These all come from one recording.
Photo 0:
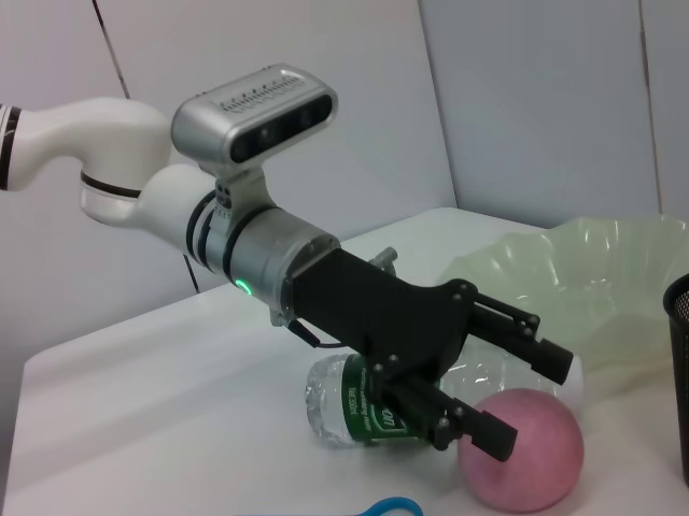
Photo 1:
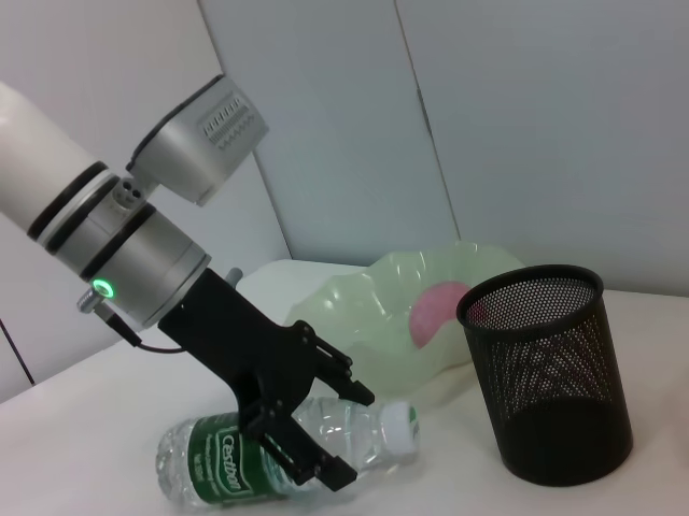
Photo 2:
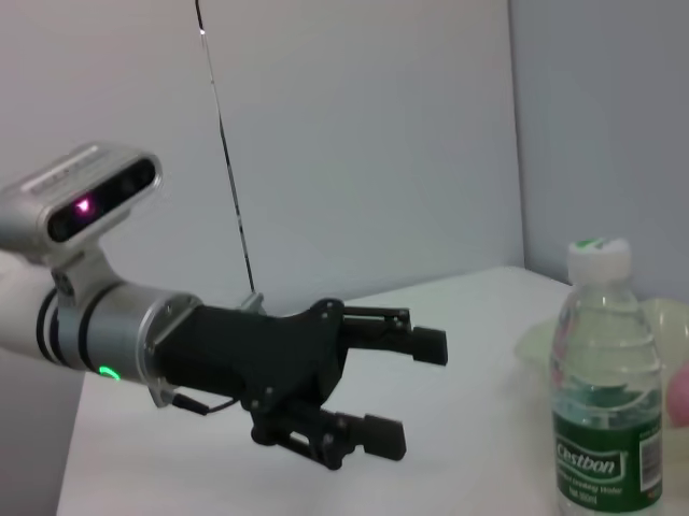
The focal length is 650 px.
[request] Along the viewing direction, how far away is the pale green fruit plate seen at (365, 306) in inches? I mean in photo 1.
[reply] The pale green fruit plate seen at (365, 306) has a depth from the camera of 25.6 in.
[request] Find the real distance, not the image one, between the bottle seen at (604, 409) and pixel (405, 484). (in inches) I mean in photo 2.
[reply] The distance from the bottle seen at (604, 409) to pixel (405, 484) is 6.6 in.
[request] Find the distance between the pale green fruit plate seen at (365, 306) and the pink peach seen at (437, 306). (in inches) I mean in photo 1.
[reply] The distance from the pale green fruit plate seen at (365, 306) to the pink peach seen at (437, 306) is 5.1 in.
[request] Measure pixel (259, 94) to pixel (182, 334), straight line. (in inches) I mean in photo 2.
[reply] Pixel (259, 94) and pixel (182, 334) sit about 19.7 in from each other.
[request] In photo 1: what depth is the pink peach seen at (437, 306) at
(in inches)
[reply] From the lens, the pink peach seen at (437, 306) is about 21.1 in away.
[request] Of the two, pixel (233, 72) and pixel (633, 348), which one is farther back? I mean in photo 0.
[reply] Of pixel (233, 72) and pixel (633, 348), the camera is farther from pixel (233, 72).
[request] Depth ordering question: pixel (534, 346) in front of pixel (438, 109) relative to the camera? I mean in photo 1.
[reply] yes
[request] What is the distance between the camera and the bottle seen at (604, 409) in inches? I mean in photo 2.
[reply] The bottle seen at (604, 409) has a depth from the camera of 13.9 in.
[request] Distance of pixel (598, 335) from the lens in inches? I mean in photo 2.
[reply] The camera's distance to pixel (598, 335) comes out to 14.0 in.
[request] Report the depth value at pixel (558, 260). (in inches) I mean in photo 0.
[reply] The camera depth at pixel (558, 260) is 23.5 in.
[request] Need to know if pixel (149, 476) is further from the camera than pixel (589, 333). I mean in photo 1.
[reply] yes
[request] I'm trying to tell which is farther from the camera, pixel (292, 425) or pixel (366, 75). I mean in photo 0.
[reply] As for pixel (292, 425) and pixel (366, 75), the farther away is pixel (366, 75).
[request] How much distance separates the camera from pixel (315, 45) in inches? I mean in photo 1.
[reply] The photo places pixel (315, 45) at a depth of 29.7 in.
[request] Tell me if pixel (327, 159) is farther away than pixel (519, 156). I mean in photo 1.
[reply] yes
